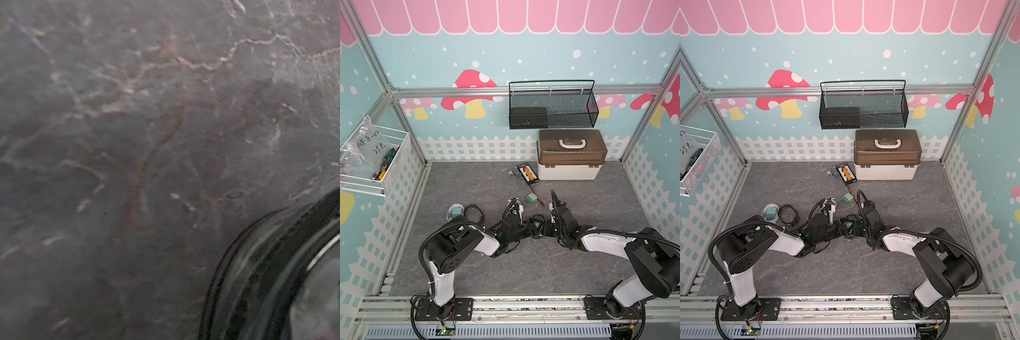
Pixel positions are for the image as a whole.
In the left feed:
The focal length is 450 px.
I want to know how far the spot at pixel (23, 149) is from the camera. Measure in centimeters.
The spot at pixel (23, 149) sits about 10.2 centimeters away.
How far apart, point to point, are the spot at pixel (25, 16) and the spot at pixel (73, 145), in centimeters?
Around 2.5 centimeters, point to point.
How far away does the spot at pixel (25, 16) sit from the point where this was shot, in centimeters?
Around 10.5 centimeters.
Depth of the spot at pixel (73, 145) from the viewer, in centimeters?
10.6 centimeters, roughly.
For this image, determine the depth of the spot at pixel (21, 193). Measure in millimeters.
About 101 millimeters from the camera.
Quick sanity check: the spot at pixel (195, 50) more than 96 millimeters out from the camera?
yes
